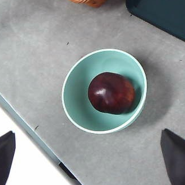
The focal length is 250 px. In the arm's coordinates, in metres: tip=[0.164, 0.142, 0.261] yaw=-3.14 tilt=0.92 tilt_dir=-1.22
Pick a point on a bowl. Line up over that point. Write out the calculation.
Bowl: at (73, 89)
Going straight down, the gripper lands at: (165, 183)
Offset right in the picture ≈ -0.107 m
Offset up in the picture ≈ 0.122 m
Picture right, in the arm's axes = (cos(yaw), sin(yaw)) = (cos(-3.14), sin(-3.14)) = (-1.000, -0.002)
Picture up, in the arm's axes = (-sin(yaw), cos(yaw)) = (0.002, -1.000)
Move = offset right × picture right + offset up × picture up = -0.107 × (-1.000, -0.002) + 0.122 × (0.002, -1.000) = (0.107, -0.122) m
Goal = tip + move = (0.164, 0.142) + (0.107, -0.122) = (0.271, 0.020) m
Length of the move = √(0.107² + (-0.122)²) = 0.162 m
Lined up already (within 0.02 m)? 0.162 ≥ 0.02, so no
